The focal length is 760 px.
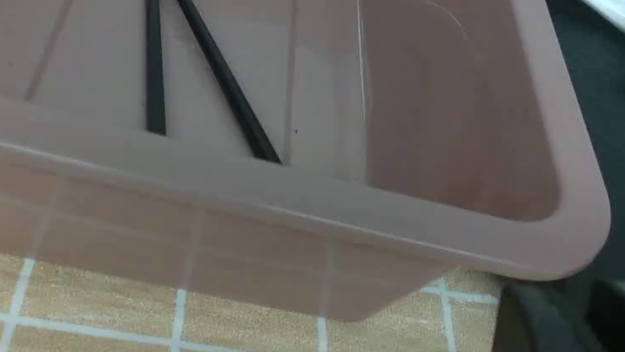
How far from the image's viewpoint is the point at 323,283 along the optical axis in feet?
0.739

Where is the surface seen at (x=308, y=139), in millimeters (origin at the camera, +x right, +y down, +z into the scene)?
(-2, -15, 311)

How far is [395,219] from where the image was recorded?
0.171 m

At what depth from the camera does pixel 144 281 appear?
23.9 centimetres

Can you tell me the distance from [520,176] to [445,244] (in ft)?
0.190

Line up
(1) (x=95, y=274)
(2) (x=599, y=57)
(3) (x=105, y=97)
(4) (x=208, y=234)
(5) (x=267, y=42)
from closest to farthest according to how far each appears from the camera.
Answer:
(4) (x=208, y=234) < (1) (x=95, y=274) < (3) (x=105, y=97) < (5) (x=267, y=42) < (2) (x=599, y=57)

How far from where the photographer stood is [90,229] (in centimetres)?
20.6

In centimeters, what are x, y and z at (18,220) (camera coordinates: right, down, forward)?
(-8.0, 1.2, 20.5)

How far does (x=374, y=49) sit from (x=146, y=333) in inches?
6.95

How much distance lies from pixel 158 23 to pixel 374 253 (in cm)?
17.0

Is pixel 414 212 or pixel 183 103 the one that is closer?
pixel 414 212

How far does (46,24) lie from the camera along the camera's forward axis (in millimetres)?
300

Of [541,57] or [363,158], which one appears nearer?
[541,57]

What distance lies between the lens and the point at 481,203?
0.766ft

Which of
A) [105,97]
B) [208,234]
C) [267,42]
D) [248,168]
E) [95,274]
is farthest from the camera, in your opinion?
[267,42]

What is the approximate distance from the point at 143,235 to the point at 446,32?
5.71 inches

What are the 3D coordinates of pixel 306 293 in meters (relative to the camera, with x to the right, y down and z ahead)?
(-0.002, 0.036, 0.234)

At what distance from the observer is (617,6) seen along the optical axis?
0.434 meters

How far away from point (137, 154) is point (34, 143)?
0.067 feet

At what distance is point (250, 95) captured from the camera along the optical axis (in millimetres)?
315

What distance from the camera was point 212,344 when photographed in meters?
0.235

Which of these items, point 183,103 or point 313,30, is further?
point 313,30

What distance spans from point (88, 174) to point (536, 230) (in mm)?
105
